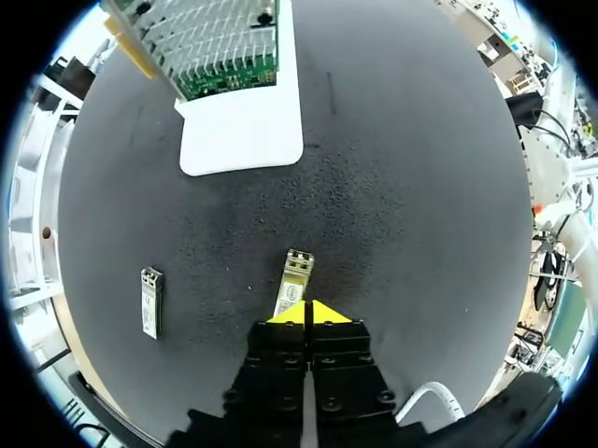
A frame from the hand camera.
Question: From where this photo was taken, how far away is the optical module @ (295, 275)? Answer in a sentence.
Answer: The optical module @ (295, 275) is at a depth of 0.108 m.

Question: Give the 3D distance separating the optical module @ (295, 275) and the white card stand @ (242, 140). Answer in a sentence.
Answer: The distance from the optical module @ (295, 275) to the white card stand @ (242, 140) is 0.087 m.

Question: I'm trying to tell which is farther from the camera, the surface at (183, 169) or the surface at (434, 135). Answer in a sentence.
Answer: Of the surface at (183, 169) and the surface at (434, 135), the more remote from the camera is the surface at (434, 135).

